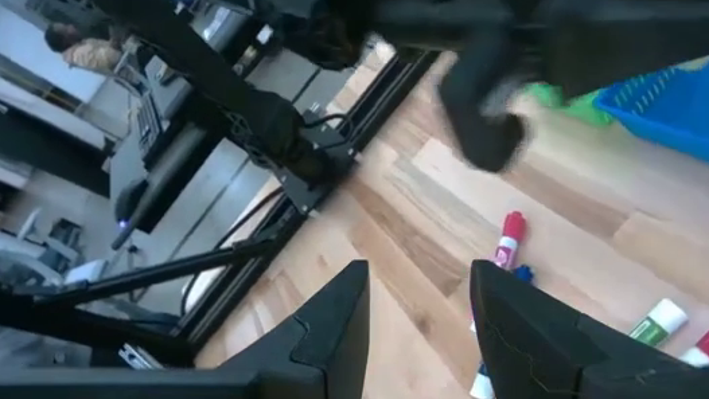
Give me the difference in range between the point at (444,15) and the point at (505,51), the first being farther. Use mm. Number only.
44
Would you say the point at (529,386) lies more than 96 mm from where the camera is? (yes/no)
no
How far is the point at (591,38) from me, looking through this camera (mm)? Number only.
183
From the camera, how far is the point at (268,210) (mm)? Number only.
747
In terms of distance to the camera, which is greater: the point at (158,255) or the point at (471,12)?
point at (158,255)
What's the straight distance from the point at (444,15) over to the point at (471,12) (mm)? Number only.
21
